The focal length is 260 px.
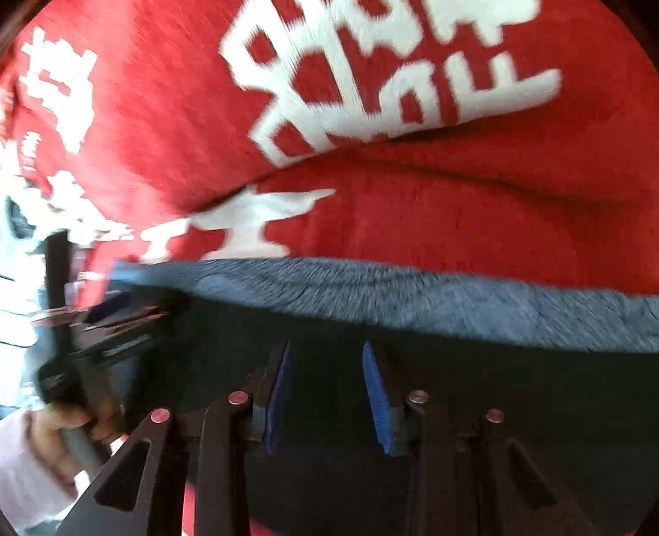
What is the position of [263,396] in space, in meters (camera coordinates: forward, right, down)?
(0.076, -0.021, 0.041)

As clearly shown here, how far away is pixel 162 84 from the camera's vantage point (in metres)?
0.142

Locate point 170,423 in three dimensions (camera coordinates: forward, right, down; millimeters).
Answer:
(60, -48, 47)

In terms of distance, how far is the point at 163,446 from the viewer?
0.050m

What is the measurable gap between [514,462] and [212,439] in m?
0.085

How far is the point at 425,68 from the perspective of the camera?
4.18 inches

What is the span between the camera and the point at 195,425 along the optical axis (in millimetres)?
64

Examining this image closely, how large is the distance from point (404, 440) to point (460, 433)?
0.017 meters

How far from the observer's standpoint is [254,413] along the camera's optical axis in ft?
0.230

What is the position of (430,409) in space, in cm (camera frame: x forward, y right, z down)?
(6.7, 3.1, 4.2)

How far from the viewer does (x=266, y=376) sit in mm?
87

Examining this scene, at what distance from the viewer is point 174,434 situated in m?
0.058

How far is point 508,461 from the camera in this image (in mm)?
43

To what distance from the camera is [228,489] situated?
41 mm
